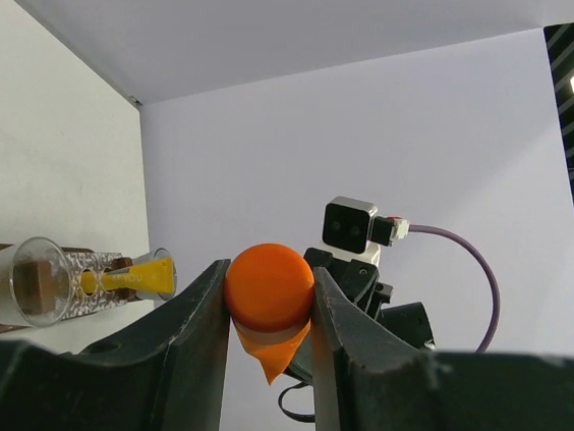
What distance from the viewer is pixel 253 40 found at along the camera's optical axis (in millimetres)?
803

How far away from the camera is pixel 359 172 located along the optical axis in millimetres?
877

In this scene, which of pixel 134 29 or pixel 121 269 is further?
pixel 134 29

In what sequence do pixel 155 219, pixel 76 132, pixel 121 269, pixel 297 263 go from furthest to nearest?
pixel 155 219 → pixel 76 132 → pixel 121 269 → pixel 297 263

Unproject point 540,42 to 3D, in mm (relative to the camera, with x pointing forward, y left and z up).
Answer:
(867, -548, 373)

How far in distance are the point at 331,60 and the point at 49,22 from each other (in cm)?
55.2

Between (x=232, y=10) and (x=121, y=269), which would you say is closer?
(x=121, y=269)

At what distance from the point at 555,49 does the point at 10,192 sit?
327.5 cm

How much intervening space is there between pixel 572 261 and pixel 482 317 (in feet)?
0.673

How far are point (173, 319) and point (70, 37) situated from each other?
0.799 metres

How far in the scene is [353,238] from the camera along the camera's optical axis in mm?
352

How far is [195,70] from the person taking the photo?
2.880 feet

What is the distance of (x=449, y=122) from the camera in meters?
0.864

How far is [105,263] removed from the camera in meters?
0.534

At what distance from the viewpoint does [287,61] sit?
891 millimetres

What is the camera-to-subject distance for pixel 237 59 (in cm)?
86.0

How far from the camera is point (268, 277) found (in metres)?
0.125

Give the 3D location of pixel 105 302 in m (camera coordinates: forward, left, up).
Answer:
(0.518, 0.238, -0.114)

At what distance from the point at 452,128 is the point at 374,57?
238 mm

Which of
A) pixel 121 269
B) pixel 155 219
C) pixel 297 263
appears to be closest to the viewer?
pixel 297 263

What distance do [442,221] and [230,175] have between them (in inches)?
18.53

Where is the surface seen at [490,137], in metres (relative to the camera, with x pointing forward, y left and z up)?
(0.844, -0.428, 0.165)

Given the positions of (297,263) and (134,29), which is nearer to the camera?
(297,263)
